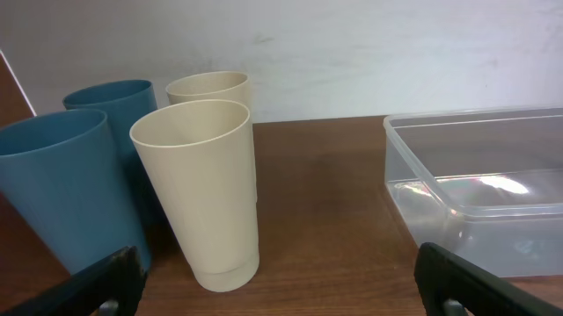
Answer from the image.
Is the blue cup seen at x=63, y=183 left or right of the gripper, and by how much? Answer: 6.4 inches left
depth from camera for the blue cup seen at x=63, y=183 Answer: roughly 8.3 inches
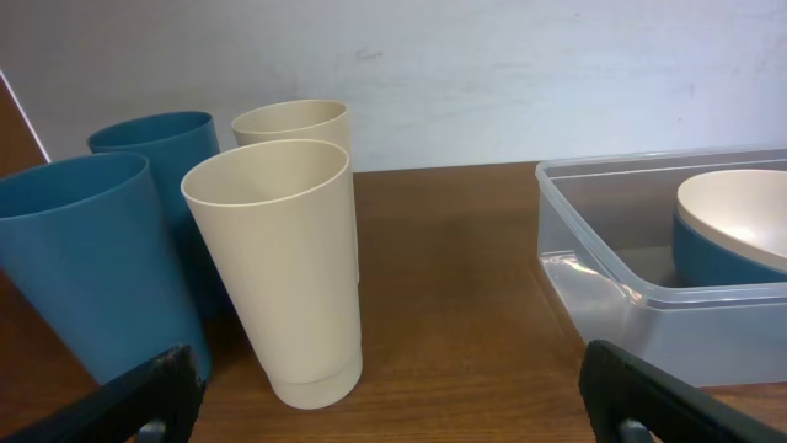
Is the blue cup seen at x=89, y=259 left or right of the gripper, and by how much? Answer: 6.4 inches left
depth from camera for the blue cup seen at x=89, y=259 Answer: roughly 8.3 inches
